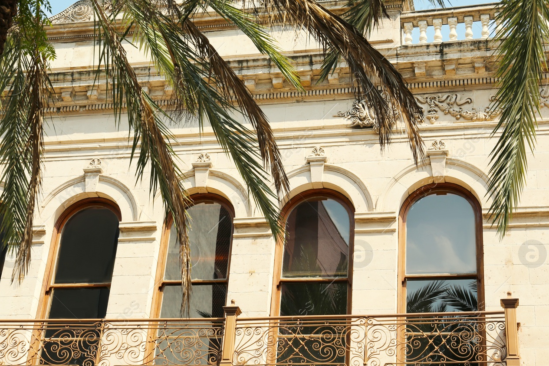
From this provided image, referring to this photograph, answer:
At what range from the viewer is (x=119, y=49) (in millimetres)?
10067

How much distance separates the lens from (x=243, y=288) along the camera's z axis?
517 inches

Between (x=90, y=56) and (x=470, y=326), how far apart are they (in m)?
8.37

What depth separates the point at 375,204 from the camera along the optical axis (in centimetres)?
1330

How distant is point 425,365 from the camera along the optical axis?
12101mm

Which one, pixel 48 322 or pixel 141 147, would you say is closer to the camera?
pixel 141 147

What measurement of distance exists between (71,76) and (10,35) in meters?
4.51

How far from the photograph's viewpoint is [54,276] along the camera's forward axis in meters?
14.1

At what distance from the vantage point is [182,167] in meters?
14.3

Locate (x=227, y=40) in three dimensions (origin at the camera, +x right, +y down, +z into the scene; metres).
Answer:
(-0.82, -2.46, 15.81)

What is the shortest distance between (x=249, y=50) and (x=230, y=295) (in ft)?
15.2

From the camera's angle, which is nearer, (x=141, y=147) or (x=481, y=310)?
(x=141, y=147)

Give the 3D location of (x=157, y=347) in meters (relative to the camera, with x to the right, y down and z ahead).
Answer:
(-1.56, 2.20, 12.30)

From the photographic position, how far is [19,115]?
10747 millimetres

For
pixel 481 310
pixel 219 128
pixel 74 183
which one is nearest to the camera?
pixel 219 128

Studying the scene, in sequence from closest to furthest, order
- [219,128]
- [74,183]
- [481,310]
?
[219,128], [481,310], [74,183]

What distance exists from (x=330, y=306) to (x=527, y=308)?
8.82ft

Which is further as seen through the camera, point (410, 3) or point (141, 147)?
point (410, 3)

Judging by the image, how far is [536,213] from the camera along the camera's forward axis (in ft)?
41.4

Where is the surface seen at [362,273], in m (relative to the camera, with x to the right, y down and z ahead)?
(1.22, 1.26, 12.79)

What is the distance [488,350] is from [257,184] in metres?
3.91

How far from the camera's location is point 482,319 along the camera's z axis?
11.8m

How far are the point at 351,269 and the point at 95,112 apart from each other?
5.18 m
